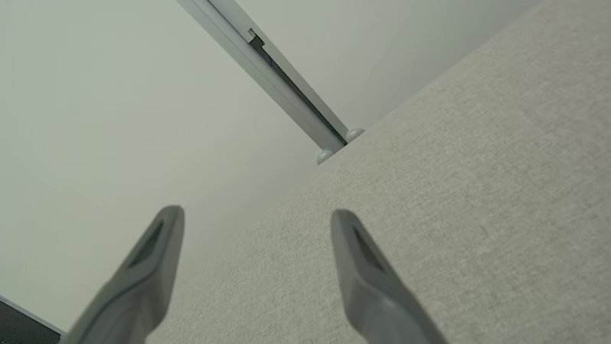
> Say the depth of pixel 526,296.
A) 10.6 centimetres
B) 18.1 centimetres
B
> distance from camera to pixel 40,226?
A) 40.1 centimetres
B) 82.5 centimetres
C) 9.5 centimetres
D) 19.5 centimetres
B
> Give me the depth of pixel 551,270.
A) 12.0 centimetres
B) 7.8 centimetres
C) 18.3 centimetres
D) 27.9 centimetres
C
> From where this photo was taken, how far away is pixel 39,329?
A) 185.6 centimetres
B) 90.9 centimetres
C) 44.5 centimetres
A
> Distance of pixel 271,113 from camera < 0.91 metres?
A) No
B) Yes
B
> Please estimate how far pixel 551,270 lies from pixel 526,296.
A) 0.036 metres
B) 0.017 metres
B
